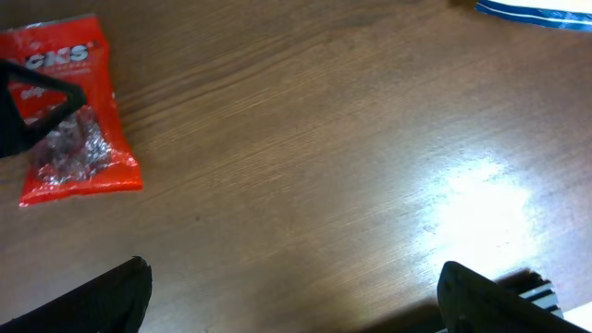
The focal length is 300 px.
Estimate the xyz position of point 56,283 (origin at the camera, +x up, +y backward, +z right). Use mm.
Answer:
(-130, -326, -260)

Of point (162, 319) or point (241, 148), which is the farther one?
point (162, 319)

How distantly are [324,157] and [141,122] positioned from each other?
0.621ft

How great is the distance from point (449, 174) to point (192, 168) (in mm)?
269

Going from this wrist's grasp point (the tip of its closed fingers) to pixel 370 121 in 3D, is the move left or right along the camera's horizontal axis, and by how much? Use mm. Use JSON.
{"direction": "right", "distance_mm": 79}

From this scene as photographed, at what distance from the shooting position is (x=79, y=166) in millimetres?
283

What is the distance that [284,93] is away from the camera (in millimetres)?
302

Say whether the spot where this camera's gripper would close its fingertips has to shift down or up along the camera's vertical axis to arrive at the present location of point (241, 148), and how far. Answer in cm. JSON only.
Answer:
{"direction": "up", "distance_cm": 5.2}

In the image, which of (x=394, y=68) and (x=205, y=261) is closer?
(x=394, y=68)

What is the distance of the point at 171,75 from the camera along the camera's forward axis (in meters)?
0.298

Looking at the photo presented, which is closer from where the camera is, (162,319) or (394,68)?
(394,68)

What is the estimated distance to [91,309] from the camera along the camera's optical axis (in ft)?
0.224

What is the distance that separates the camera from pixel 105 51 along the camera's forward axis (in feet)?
0.921

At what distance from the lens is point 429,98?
0.998ft

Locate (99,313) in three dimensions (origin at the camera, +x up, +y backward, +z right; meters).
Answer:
(-0.035, -0.071, -0.047)

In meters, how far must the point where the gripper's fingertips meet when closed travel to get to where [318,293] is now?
0.262

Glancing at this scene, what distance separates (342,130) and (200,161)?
0.492 feet

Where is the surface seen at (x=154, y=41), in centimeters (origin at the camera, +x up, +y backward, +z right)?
(12.3, -29.4, -13.7)

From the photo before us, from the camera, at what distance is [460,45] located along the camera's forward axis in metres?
0.298

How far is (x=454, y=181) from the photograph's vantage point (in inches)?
12.47

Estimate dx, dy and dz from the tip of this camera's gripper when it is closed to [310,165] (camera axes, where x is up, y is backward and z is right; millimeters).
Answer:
(35, -217, 18)

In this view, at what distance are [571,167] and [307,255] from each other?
0.296 m

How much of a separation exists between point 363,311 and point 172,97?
309 millimetres

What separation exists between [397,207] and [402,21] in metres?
0.188

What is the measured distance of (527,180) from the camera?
318 mm
